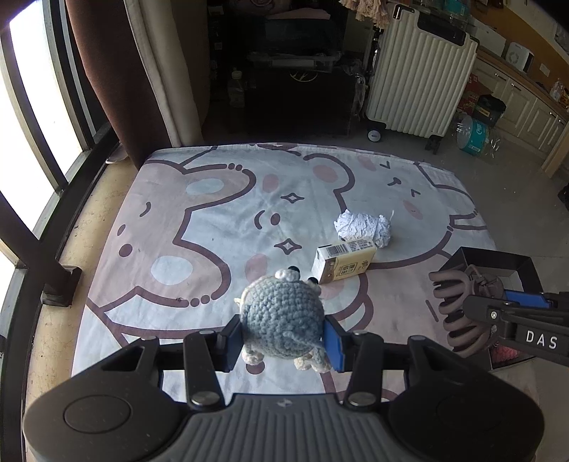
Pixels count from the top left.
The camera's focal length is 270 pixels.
Query: How far away from the viewer does the grey crocheted toy at <283, 316> sit in cm? Leave out the unit.
Result: 13.3
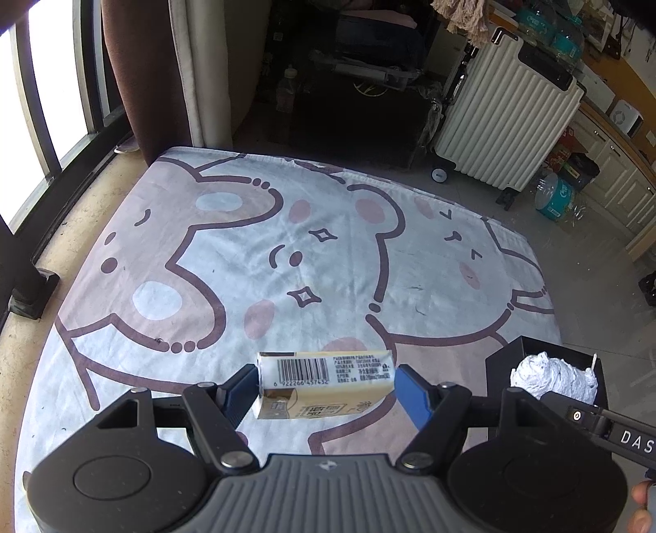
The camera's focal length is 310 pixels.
Query: How far away from the viewer does the box at <504, 352> sit in cm? Leave out the unit.
Result: 31.2
